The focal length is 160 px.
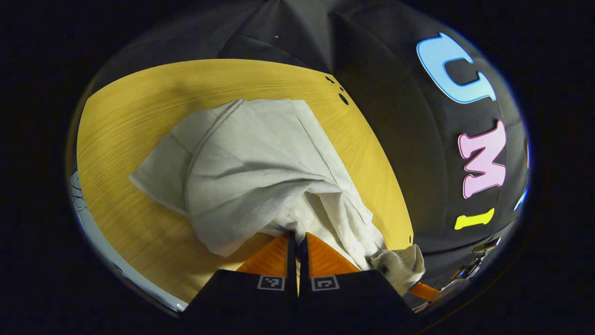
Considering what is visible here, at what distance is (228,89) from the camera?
146mm

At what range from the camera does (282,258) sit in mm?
83

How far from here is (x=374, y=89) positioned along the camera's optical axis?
0.43 metres

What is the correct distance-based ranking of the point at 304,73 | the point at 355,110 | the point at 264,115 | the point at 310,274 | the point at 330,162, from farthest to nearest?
the point at 355,110
the point at 304,73
the point at 330,162
the point at 264,115
the point at 310,274

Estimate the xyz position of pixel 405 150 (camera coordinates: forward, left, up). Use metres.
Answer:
(0.488, -0.416, 0.077)

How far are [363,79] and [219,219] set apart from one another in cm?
60.1

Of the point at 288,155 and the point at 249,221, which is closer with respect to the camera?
the point at 249,221

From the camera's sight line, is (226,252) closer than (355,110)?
Yes

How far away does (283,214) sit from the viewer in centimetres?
13.2

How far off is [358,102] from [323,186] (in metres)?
0.53

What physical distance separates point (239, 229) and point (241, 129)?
95 mm

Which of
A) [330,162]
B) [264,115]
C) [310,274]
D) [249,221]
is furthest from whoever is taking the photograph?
[330,162]

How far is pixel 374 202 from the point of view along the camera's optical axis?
0.32 m

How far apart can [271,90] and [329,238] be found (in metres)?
0.24

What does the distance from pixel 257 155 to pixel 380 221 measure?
1.105 ft

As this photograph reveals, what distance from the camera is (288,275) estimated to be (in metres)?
0.06

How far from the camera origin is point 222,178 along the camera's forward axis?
4.07 inches

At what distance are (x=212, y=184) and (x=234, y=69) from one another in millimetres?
183

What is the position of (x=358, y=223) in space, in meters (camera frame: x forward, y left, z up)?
(0.182, -0.081, -0.085)

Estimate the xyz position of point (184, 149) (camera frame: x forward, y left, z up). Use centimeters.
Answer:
(9.3, 8.5, 1.6)

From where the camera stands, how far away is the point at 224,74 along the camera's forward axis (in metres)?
0.15

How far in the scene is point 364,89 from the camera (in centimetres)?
46.2

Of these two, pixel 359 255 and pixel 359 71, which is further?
pixel 359 71
